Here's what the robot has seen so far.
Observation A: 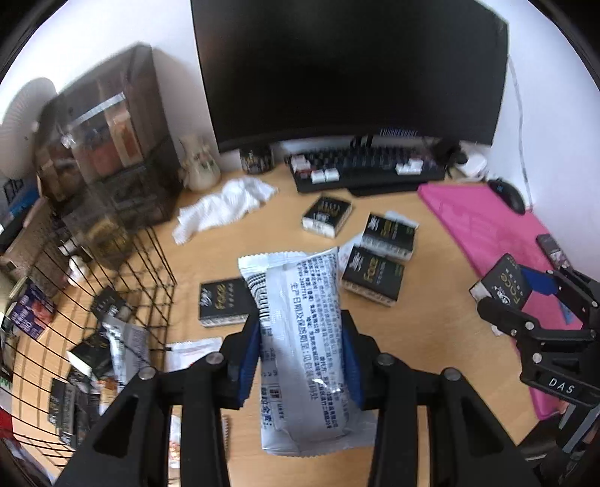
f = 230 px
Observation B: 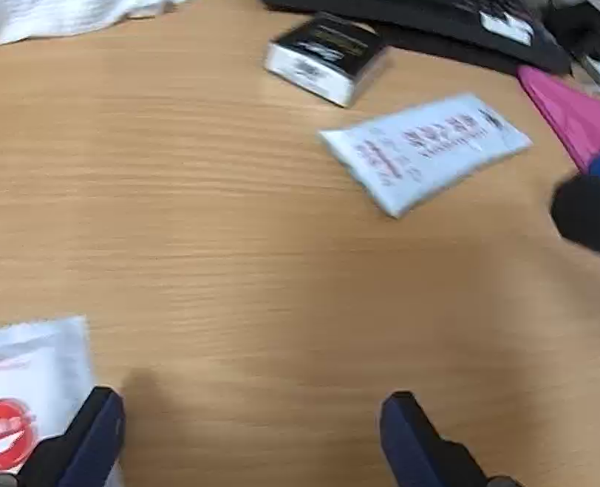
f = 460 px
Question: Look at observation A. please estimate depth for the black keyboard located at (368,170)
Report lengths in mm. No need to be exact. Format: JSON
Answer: {"estimate_mm": 375}

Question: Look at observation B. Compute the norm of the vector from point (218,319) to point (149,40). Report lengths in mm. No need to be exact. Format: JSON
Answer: {"estimate_mm": 174}

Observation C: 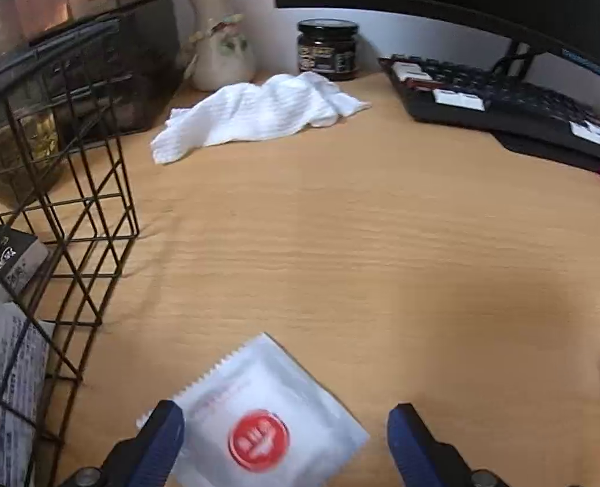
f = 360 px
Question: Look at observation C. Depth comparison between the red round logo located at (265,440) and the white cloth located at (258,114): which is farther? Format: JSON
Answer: {"estimate": "white cloth"}

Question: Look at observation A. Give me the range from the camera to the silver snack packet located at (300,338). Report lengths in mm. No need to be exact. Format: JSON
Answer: {"estimate_mm": 100}

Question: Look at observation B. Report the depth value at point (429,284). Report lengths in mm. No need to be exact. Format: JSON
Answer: {"estimate_mm": 173}

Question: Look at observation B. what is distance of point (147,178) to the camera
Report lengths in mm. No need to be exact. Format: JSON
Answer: {"estimate_mm": 168}

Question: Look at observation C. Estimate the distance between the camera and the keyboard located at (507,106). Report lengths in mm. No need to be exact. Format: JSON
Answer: {"estimate_mm": 283}

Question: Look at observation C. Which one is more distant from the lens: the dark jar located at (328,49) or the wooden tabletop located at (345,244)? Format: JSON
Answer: {"estimate": "dark jar"}

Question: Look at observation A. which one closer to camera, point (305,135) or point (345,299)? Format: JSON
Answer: {"estimate": "point (345,299)"}

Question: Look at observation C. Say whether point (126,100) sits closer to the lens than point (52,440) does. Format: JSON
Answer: {"estimate": false}

